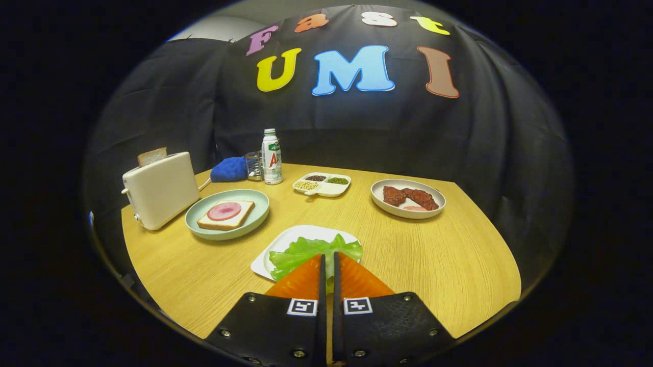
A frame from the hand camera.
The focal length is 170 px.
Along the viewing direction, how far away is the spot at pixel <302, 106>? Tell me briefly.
The depth is 66.3 cm.

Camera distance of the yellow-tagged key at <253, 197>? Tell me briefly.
No yellow-tagged key in view, so I can't say.

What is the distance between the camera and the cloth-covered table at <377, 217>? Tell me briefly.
I can't tell, because I don't see any cloth-covered table.

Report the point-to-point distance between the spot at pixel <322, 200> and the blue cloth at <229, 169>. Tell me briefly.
Looks like 39.7 cm.

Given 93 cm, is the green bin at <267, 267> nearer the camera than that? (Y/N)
I can't spot any green bin.

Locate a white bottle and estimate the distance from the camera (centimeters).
<271, 156>, 50.1 cm

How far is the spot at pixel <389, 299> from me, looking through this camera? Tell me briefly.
Depth: 6.3 cm.

